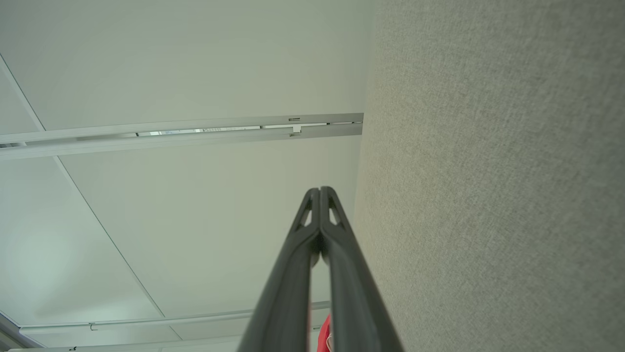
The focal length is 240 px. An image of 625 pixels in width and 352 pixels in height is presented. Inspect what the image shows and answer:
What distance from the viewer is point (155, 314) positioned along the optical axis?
1.138 m

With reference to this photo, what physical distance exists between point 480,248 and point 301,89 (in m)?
0.647

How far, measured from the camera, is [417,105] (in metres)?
0.237

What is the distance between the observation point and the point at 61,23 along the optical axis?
54.0 centimetres

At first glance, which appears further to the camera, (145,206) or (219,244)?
(219,244)

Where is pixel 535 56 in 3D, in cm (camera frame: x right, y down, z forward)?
(11.9, -6.2, 12.2)

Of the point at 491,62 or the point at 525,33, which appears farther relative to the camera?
the point at 491,62

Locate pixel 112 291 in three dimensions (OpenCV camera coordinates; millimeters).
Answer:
(-865, 508, 1009)

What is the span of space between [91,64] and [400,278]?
33.68 inches

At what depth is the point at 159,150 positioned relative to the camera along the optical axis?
2.410ft

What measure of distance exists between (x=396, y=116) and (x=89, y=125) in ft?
2.781

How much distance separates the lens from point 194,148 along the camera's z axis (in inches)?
29.31

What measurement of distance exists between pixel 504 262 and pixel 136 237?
1.106 metres

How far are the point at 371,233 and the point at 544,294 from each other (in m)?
0.271

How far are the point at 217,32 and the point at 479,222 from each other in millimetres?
694

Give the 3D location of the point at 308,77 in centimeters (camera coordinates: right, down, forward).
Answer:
(-0.9, -28.2, 70.2)

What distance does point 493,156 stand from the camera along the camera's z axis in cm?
15.3

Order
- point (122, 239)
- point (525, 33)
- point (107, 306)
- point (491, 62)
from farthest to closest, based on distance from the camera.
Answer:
point (107, 306)
point (122, 239)
point (491, 62)
point (525, 33)

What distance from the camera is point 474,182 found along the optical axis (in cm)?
16.9

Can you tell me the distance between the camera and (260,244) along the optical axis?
100.9 cm

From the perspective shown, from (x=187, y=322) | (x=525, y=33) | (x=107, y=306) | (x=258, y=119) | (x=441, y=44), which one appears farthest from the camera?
(x=187, y=322)

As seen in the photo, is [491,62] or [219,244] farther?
[219,244]

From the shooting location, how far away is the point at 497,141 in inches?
5.88
